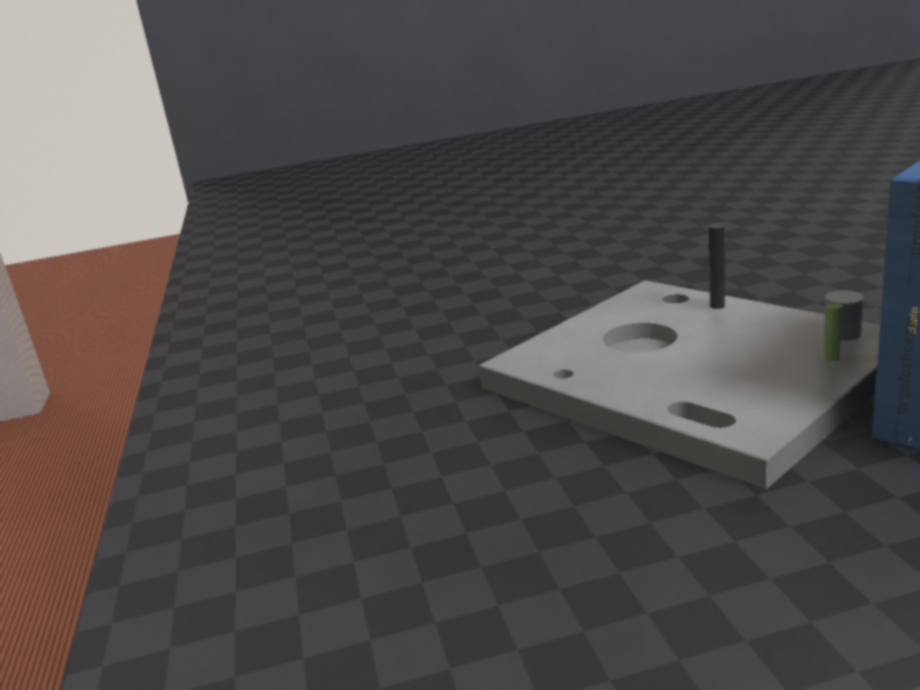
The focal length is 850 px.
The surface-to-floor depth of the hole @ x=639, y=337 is 0.7 centimetres.
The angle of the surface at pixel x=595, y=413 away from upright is 1°.
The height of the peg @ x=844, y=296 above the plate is 1.6 centimetres.
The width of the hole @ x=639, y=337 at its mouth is 3.1 centimetres.
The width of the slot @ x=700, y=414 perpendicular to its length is 1.1 centimetres.
